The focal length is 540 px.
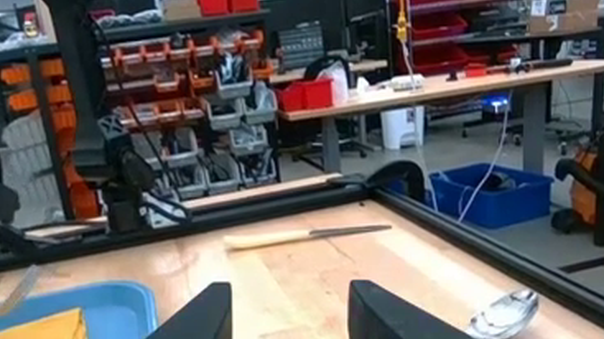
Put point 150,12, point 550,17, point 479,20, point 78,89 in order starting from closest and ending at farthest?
point 78,89 < point 150,12 < point 550,17 < point 479,20

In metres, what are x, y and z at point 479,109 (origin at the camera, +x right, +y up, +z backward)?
(1.516, 0.508, -4.885)

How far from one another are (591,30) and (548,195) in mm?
1548

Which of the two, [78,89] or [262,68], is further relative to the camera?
[262,68]

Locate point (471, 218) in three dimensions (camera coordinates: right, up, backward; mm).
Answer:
(845, -251, -2805)

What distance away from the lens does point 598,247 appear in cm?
250.1

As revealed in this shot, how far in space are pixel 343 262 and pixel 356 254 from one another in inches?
0.97

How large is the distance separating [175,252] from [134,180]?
0.399 feet

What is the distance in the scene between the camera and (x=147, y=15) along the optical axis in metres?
2.19

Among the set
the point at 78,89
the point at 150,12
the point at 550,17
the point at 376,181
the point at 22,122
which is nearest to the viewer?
the point at 78,89

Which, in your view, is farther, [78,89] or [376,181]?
[376,181]

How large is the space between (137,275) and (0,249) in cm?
23.4

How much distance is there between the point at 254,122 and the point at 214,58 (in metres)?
0.31

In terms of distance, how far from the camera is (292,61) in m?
4.39

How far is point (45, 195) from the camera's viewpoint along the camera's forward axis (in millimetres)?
2583

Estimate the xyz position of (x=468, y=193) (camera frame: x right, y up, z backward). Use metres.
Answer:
(0.838, -0.129, -2.849)

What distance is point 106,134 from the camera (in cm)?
67.1

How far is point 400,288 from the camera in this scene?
52.1 centimetres

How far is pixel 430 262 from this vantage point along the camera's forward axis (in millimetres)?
576

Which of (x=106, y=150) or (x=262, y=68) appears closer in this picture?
(x=106, y=150)

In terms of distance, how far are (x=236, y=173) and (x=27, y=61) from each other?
3.625ft

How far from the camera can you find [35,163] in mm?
2515

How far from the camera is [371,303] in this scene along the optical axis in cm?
9.3
